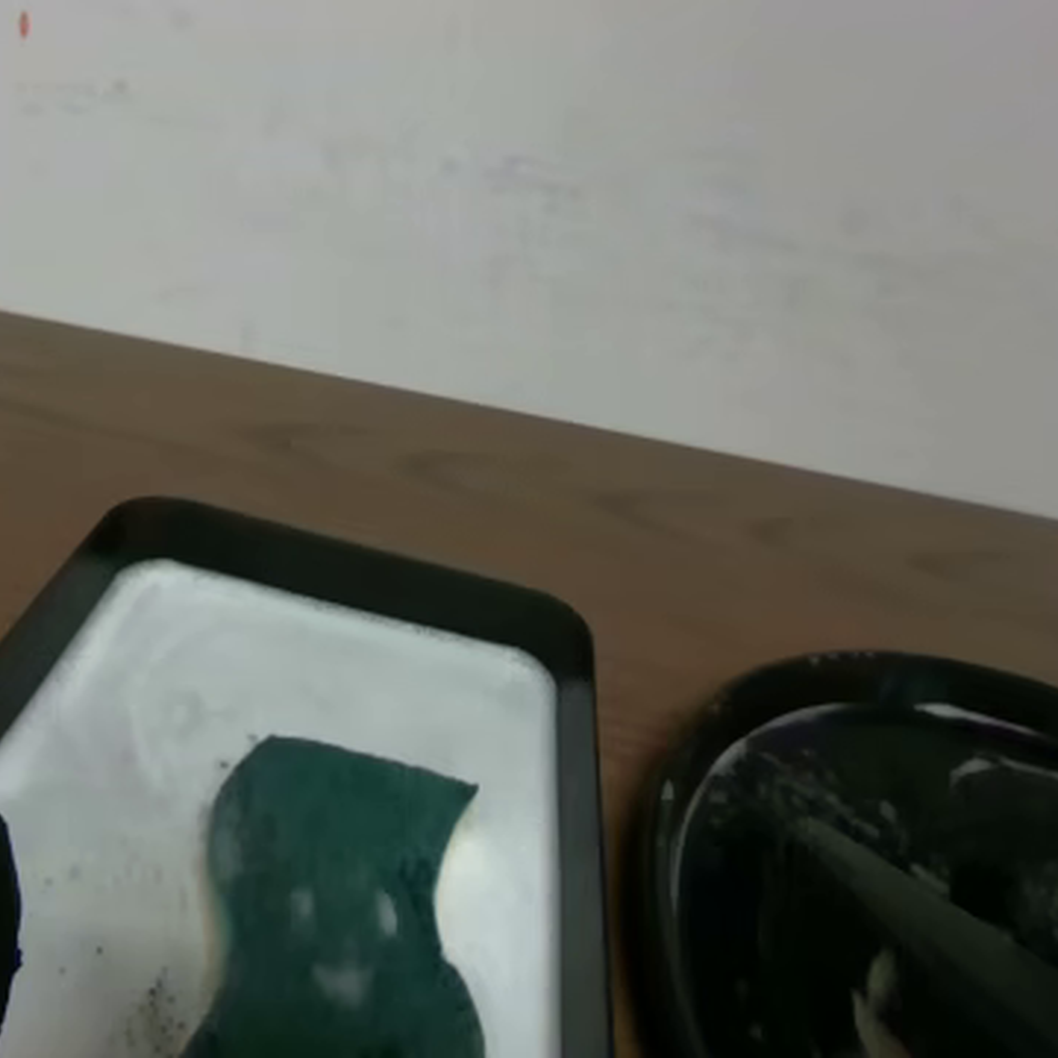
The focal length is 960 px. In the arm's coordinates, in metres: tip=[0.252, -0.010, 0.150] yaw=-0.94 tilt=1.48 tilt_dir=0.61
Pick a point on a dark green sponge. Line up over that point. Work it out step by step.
Dark green sponge: pixel (330, 824)
Going straight down, the gripper lands: below the image
Gap right in the image ≈ 0.011 m
Gap up in the image ≈ 0.118 m
Image right, in the arm's axes = (cos(yaw), sin(yaw)) = (cos(-0.94), sin(-0.94)) = (0.590, -0.808)
Image up, in the arm's axes = (-sin(yaw), cos(yaw)) = (0.808, 0.590)
Move = gap right * image right + gap up * image up = 0.011 * (0.590, -0.808) + 0.118 * (0.808, 0.590) = (0.102, 0.061) m
Target = tip + move = (0.252, -0.010) + (0.102, 0.061) = (0.354, 0.051) m
Distance to move = sqrt(0.102^2 + 0.061^2) = 0.119 m
Lined up to begin with (within 0.02 m)? 0.119 >= 0.02, so no
